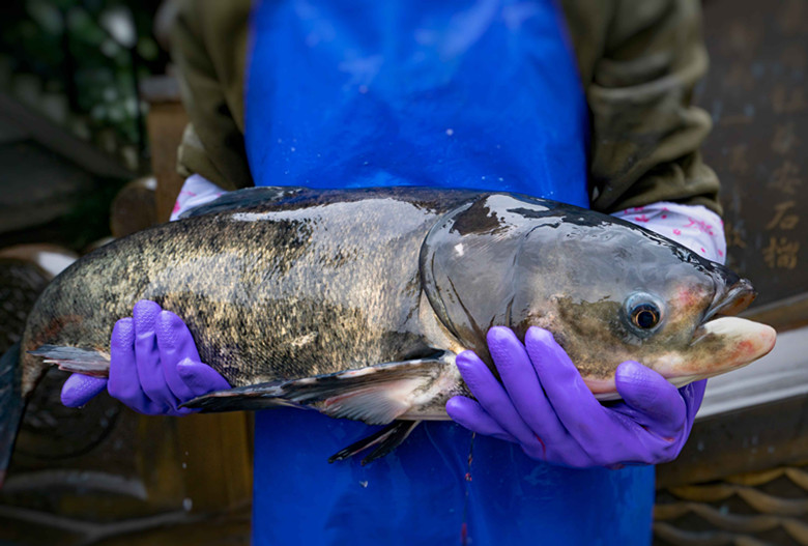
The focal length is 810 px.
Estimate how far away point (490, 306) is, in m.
0.632
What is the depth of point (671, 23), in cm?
73.5
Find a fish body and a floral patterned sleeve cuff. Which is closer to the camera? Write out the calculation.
Fish body: at (394, 296), depth ≈ 65.9 cm
Floral patterned sleeve cuff: at (683, 226), depth ≈ 75.4 cm
Compare the depths: 65.9 < 75.4
Answer: fish body
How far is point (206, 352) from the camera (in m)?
0.722
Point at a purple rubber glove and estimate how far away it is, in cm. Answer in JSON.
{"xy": [571, 407], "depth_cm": 61.4}
